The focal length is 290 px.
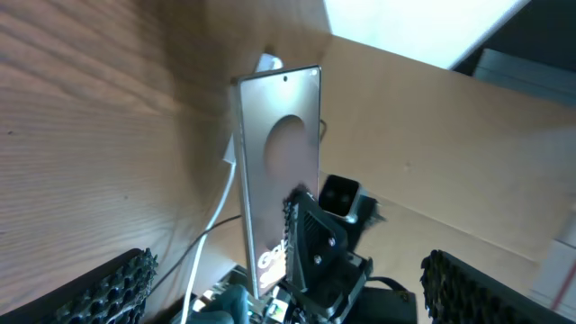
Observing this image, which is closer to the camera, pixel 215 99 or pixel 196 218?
pixel 215 99

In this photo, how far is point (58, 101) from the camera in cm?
21.6

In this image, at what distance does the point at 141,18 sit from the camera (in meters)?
0.253

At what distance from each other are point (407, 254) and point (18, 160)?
869mm

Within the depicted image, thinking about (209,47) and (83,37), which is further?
(209,47)

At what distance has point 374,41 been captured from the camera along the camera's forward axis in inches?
32.98

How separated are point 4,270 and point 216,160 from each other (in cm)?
31.0

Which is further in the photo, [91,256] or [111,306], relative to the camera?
[91,256]

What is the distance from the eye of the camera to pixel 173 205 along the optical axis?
434 mm

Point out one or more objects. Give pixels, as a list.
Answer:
- phone (280, 171)

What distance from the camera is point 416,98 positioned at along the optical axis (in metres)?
0.838

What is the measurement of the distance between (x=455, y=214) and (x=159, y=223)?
29.84 inches

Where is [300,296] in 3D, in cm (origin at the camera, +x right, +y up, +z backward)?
(0.8, -10.6, -23.0)

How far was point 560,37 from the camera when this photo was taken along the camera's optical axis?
2.165ft

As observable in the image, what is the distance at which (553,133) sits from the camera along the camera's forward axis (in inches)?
29.36

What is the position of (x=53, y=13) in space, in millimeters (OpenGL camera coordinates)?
(-156, 98, -191)

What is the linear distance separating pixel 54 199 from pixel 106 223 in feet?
0.261

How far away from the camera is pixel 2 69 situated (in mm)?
178
